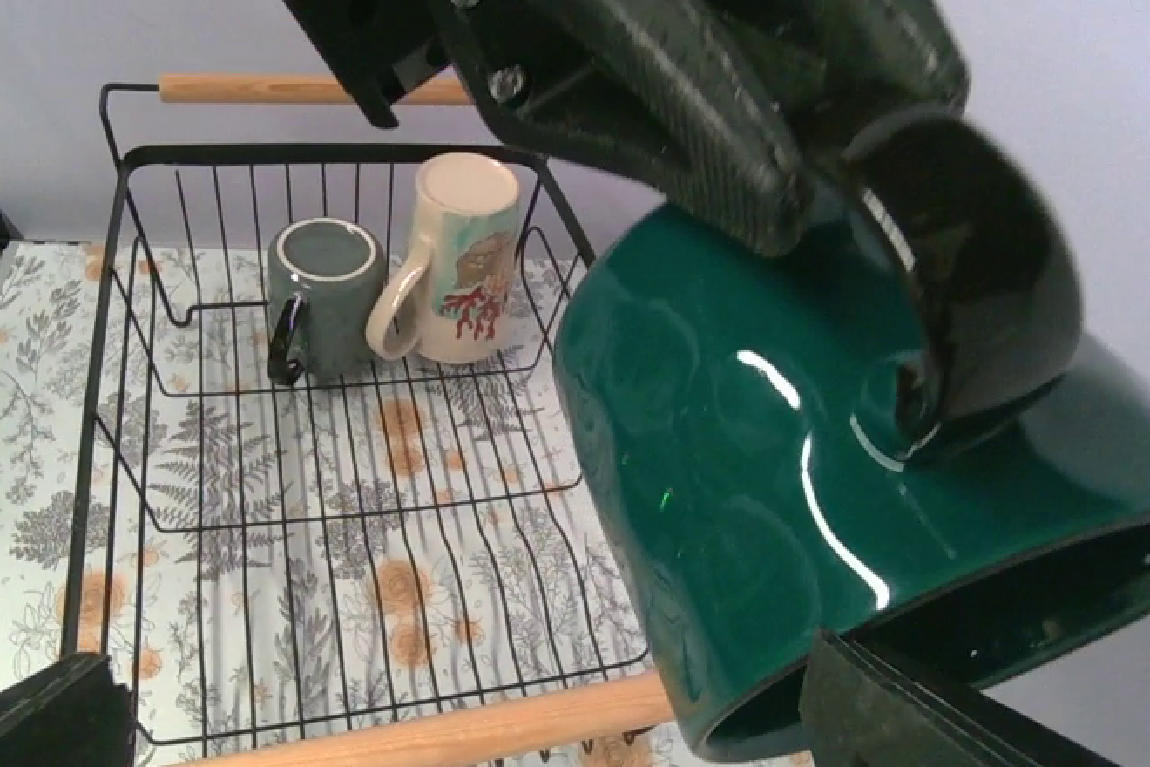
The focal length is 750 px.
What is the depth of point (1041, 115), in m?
0.459
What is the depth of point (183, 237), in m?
0.725
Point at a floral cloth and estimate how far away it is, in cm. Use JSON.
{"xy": [358, 576], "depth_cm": 50.7}
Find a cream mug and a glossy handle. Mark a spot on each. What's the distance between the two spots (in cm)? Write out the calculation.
Cream mug: at (445, 291), depth ≈ 54.1 cm
Glossy handle: at (389, 340), depth ≈ 56.5 cm
Difference in the image plane ≈ 5.4 cm
Depth difference = 56.5 - 54.1 = 2.4 cm
Straight-line distance = √(difference in the image plane² + depth difference²) = √(5.4² + 2.4²) = 5.9 cm
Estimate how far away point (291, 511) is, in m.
0.531
